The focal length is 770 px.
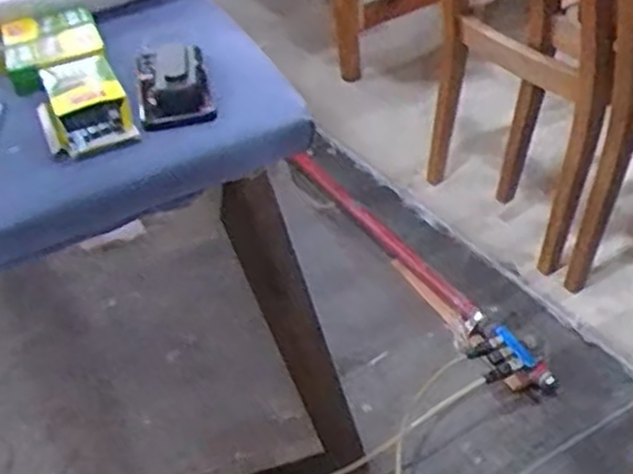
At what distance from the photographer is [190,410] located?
1528mm

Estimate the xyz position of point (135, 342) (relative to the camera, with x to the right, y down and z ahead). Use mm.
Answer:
(-415, 241, 1752)

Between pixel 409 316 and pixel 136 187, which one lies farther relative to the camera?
pixel 409 316

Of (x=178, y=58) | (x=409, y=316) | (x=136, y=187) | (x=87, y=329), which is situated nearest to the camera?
(x=136, y=187)

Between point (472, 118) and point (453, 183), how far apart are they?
0.900 ft

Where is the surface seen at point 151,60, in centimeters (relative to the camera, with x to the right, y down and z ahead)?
(-20.6, -22.1, 96.4)

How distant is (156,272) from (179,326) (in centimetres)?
22.2

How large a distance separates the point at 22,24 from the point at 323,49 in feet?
5.567

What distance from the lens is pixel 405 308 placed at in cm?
166.1

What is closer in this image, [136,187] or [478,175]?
[136,187]

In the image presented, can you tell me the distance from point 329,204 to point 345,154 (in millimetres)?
391

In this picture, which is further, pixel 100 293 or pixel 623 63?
pixel 100 293

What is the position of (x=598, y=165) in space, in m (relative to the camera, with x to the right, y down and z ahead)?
(0.539, -0.136, 1.482)

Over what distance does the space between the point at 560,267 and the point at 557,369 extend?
25.2 centimetres

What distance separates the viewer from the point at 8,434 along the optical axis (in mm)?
1524

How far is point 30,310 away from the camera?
187.4 cm

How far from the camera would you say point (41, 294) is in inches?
74.20

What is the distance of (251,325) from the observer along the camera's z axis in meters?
1.669

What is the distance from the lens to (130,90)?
0.896 m

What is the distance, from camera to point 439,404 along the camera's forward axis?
1.321 meters

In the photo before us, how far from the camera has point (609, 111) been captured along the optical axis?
4.560 feet

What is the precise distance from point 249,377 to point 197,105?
32.35 inches

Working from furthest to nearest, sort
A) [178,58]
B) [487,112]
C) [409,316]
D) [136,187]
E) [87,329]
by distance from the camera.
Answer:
1. [487,112]
2. [87,329]
3. [409,316]
4. [178,58]
5. [136,187]
